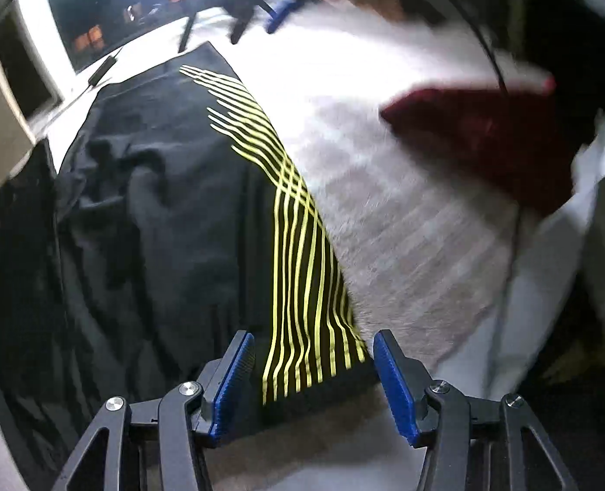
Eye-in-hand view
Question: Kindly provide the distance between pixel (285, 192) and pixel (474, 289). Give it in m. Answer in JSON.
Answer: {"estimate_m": 0.154}

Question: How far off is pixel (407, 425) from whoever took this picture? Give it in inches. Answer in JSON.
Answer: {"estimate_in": 2.4}

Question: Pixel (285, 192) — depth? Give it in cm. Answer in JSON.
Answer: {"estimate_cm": 19.2}

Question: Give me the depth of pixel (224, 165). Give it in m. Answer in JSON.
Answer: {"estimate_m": 0.206}

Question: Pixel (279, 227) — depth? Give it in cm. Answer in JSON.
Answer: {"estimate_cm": 17.9}

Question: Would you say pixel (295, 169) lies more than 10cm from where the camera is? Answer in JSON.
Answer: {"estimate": true}

